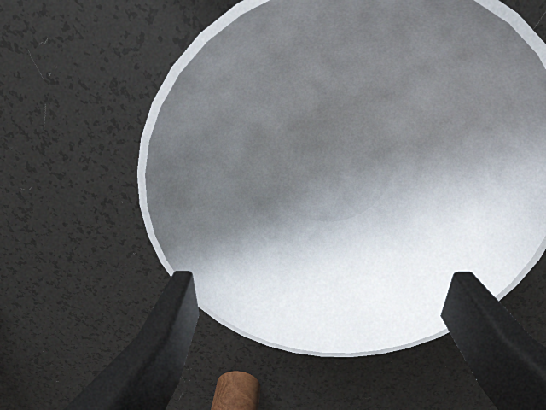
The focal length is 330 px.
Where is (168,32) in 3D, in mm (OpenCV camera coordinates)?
(-49, -80, 153)

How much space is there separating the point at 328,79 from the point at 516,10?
83 mm

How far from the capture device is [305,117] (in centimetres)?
16.3

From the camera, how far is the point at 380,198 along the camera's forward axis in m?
0.180

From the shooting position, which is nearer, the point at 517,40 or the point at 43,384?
the point at 517,40

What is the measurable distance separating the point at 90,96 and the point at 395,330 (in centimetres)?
19.5

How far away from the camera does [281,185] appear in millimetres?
181

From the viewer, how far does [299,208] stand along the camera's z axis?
0.187m

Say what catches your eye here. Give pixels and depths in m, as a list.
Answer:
- bowl (348, 166): 0.173 m

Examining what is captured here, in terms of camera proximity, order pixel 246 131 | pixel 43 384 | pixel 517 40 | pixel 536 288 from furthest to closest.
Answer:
1. pixel 43 384
2. pixel 536 288
3. pixel 246 131
4. pixel 517 40

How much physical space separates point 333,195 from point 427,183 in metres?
0.048

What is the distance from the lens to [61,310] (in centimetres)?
24.3

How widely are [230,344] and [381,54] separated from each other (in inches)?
8.51

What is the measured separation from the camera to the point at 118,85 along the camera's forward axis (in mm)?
165

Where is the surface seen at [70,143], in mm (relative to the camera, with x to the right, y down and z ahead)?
(-112, -34, 182)

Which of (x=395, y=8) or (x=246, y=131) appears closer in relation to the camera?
(x=395, y=8)

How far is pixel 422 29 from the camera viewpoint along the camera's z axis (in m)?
0.118

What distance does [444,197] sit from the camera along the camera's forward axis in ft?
0.540
